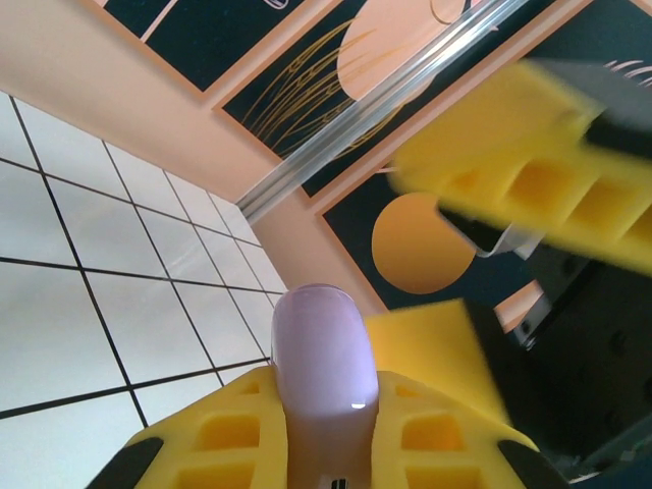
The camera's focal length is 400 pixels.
Q: Which one's nearer, the lilac charging case located at (318, 357) or point (350, 113)?
A: the lilac charging case located at (318, 357)
Q: What's the spatial distance between the lilac charging case located at (318, 357) and point (184, 307) in cm?
A: 34.3 cm
Q: Under 5 cm from the camera, point (295, 303)? Return a boolean.
A: false
Q: Find the distance between point (397, 267) and the camera. Report lengths in cm.
A: 69.8 cm
